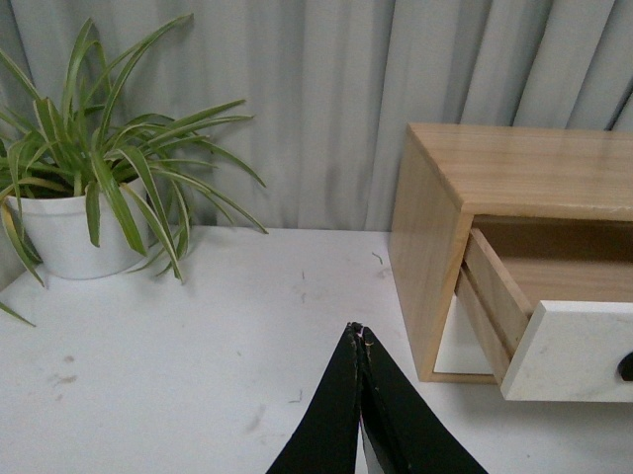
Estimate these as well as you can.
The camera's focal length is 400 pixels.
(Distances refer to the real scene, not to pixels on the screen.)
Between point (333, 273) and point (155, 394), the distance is 29 centimetres.
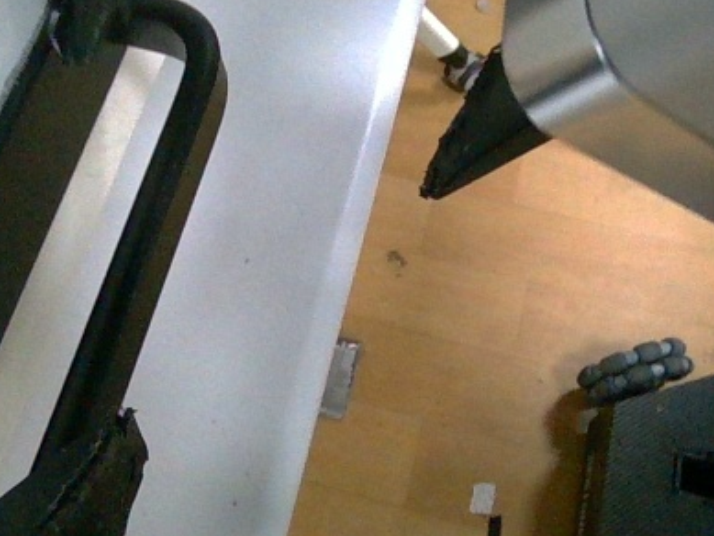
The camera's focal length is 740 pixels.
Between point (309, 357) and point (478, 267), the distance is 84 centimetres.
